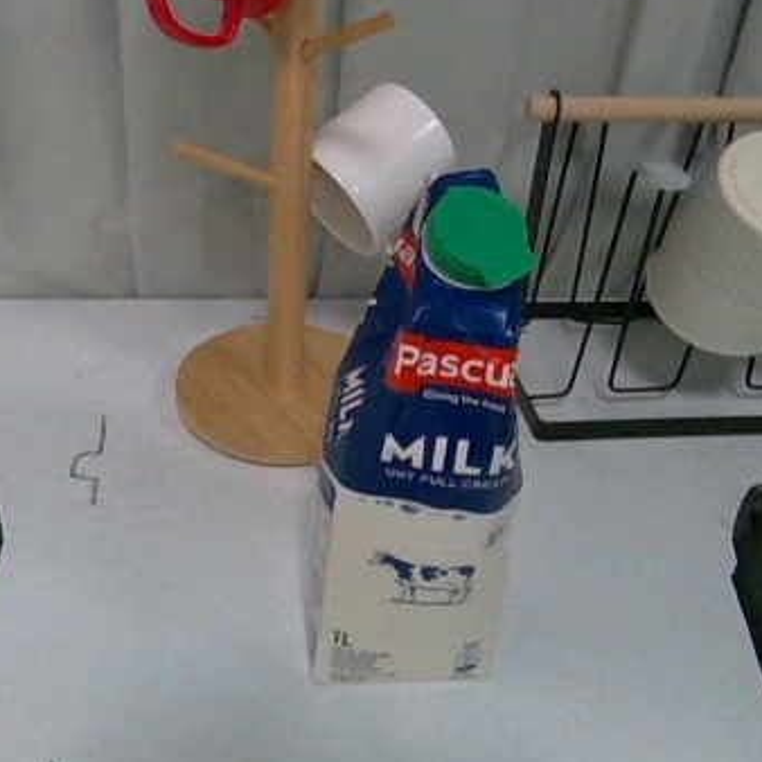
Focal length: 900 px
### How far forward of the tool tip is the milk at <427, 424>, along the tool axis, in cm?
It's 14.9 cm.

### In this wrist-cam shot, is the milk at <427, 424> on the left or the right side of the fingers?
Hmm, right.

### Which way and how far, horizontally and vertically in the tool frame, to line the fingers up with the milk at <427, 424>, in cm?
It's 4.1 cm right and 10.6 cm down.

